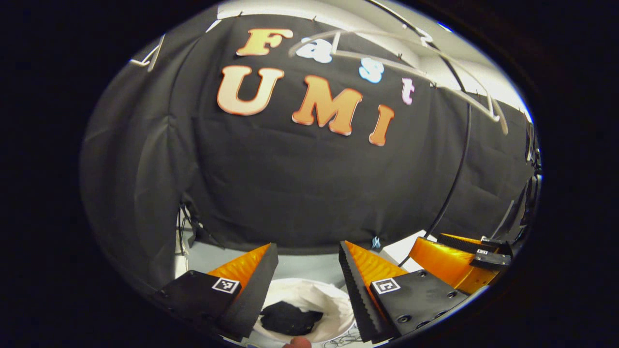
What's the distance to point x=420, y=92 from the camera position?
Answer:
Around 0.679 m.
Tell me how far into the scene point x=318, y=133 sits, measured from the camera.
Answer:
Around 0.724 m.
Tell me: point x=297, y=137 or point x=326, y=176, which is nearer the camera?
Answer:
Point x=297, y=137.
So how far away from us is point x=344, y=227 in this picture?
Answer:
Around 1.097 m.
depth check: point x=310, y=112 vs point x=318, y=206, which is farther
Answer:
Point x=318, y=206.
